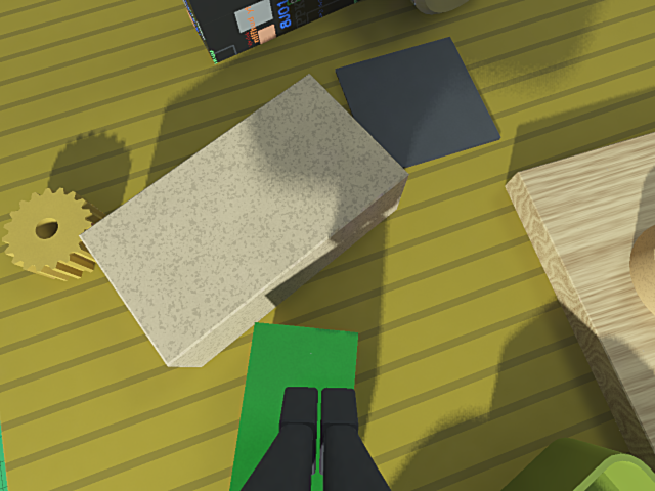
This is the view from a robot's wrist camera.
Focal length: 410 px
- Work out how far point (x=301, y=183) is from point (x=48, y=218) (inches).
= 4.7
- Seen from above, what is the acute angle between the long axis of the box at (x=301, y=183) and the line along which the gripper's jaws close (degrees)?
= 41
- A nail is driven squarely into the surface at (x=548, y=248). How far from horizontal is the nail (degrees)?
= 1
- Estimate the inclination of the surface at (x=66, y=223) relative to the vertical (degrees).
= 90
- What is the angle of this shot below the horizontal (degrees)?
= 73
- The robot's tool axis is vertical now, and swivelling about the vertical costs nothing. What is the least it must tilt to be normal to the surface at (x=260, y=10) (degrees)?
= 90
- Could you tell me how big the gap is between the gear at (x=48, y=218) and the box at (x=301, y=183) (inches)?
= 0.4
